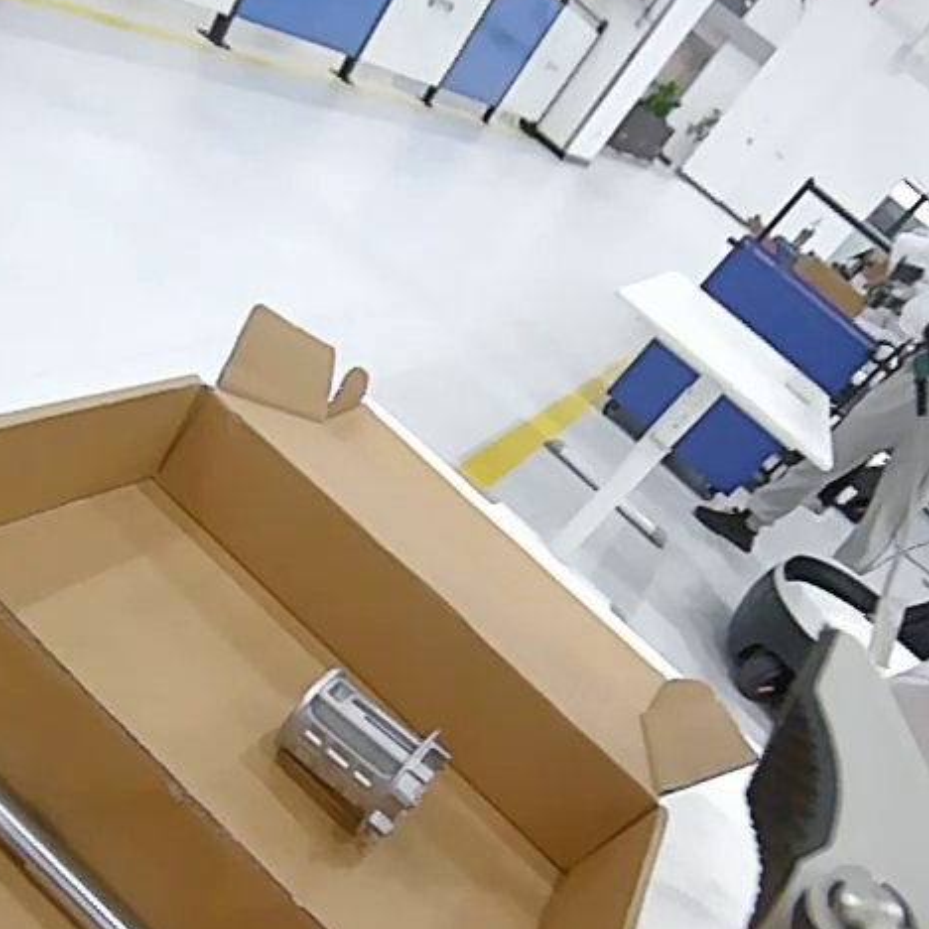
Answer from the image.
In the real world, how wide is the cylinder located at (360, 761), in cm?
4.3 cm

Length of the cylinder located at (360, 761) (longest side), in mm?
66 mm

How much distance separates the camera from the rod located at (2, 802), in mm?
319 mm

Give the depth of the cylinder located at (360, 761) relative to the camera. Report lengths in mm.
396 mm

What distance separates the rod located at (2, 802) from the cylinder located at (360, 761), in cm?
14.6 cm

